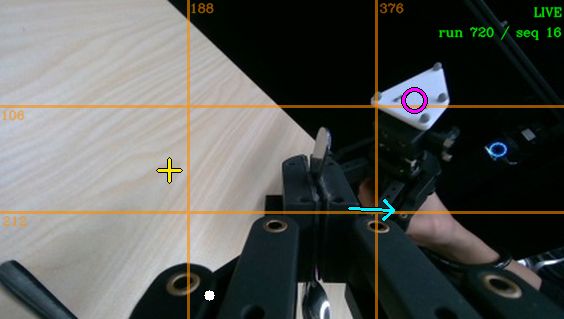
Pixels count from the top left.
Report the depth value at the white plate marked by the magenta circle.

0.245 m.

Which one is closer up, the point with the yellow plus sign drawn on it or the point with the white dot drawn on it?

The point with the white dot drawn on it.

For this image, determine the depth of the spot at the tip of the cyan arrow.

0.238 m.

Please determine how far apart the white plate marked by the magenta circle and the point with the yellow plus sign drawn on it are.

0.213 m.

